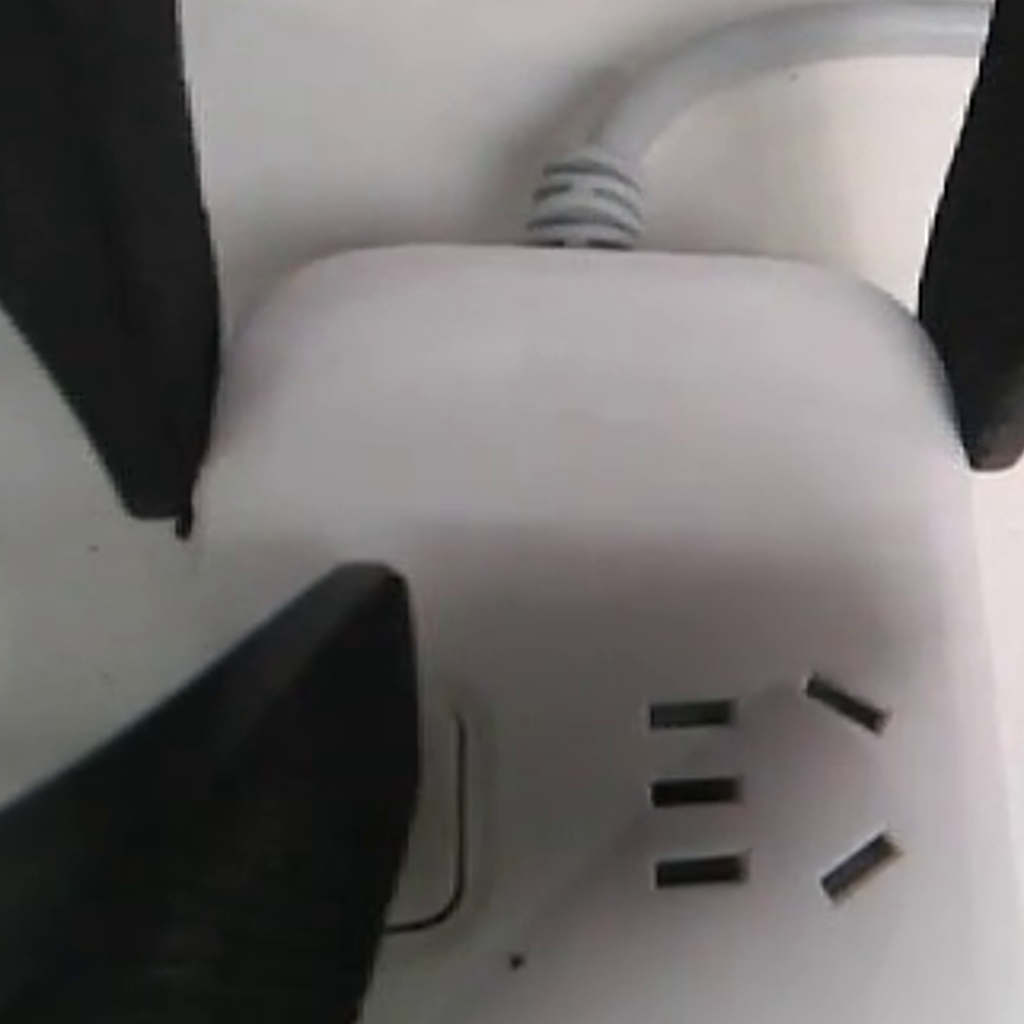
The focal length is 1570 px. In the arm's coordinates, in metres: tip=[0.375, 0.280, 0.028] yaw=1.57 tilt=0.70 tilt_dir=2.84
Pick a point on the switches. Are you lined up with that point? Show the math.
Switches: pixel (441, 821)
Where the gripper would land, going straight down: (694, 768)
Gap right in the picture ≈ -0.021 m
Gap up in the picture ≈ -0.004 m
Picture right, in the arm's axes = (cos(yaw), sin(yaw)) = (cos(1.57), sin(1.57)) = (0.001, 1.000)
Picture up, in the arm's axes = (-sin(yaw), cos(yaw)) = (-1.000, 0.001)
Move = gap right × picture right + gap up × picture up = -0.021 × (0.001, 1.000) + (-0.004) × (-1.000, 0.001) = (0.004, -0.021) m
Target = tip + move = (0.375, 0.280) + (0.004, -0.021) = (0.379, 0.259) m
Length of the move = √(0.004² + (-0.021)²) = 0.021 m
Lined up (within 0.02 m)? 0.021 ≥ 0.02, so no
